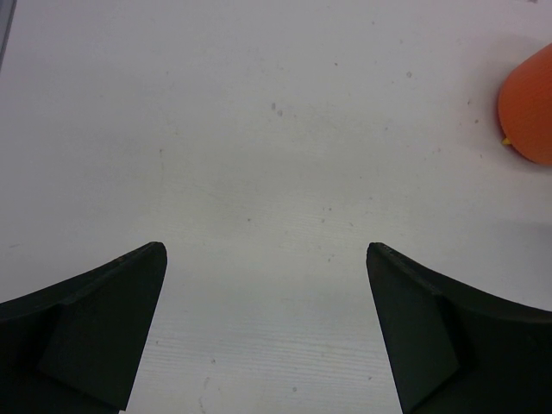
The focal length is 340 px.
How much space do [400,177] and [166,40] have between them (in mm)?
323

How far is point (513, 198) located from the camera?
0.431 metres

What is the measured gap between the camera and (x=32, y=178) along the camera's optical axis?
1.152ft

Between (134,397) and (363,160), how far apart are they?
1.176 ft

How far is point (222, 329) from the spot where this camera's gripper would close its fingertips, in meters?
0.242

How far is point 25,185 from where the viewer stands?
349 mm

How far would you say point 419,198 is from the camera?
411mm

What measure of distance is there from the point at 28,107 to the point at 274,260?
12.37 inches

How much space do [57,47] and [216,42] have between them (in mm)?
177

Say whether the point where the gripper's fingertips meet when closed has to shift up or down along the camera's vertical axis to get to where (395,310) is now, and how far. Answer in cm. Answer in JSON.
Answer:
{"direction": "down", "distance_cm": 1.8}

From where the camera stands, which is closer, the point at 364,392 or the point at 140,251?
the point at 140,251

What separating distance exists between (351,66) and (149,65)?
24.3 cm

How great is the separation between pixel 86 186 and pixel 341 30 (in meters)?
0.357

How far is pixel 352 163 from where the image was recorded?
40.4 cm

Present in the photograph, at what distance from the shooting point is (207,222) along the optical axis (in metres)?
0.371

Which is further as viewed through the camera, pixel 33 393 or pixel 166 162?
pixel 166 162

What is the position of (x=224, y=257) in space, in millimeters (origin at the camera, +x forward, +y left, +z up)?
(369, 58, -50)

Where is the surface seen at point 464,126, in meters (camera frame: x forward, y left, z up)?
(0.434, -0.242, 0.110)

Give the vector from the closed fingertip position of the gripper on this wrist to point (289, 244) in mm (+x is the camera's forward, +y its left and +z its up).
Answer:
(232, -18, -21)

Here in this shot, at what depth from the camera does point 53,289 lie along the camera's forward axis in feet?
0.292

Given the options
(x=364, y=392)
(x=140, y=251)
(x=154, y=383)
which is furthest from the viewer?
(x=364, y=392)

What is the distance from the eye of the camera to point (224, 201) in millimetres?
376

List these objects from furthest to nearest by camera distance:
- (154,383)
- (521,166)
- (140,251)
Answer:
(521,166) → (154,383) → (140,251)

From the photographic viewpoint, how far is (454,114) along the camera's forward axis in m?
0.434

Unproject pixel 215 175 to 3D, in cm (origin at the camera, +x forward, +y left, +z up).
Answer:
(37.8, 7.1, 4.0)

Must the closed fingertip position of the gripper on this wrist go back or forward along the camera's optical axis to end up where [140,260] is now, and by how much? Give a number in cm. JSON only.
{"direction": "back", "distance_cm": 2.6}

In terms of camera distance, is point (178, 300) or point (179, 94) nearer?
point (178, 300)
